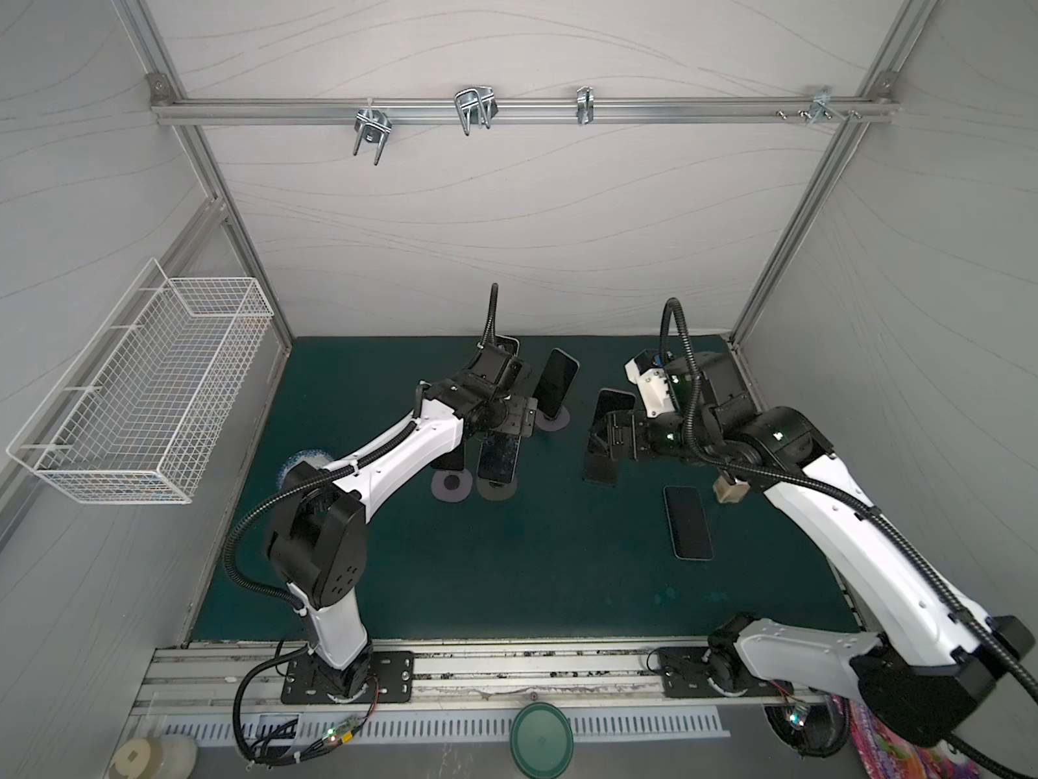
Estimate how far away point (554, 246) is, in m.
1.046
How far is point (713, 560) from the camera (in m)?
0.871
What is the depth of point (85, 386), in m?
0.620
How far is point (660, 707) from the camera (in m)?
0.732
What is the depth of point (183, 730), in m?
0.708
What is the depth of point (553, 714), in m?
0.632
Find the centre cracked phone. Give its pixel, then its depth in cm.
(500, 463), 91.6 cm
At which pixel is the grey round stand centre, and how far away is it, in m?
(494, 491), 0.970 m
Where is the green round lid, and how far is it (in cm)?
(542, 736), 61.8 cm
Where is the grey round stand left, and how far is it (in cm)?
(450, 485), 98.1 cm
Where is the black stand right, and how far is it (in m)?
(602, 468), 1.016 m
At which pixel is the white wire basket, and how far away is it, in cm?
(133, 418), 68.9 cm
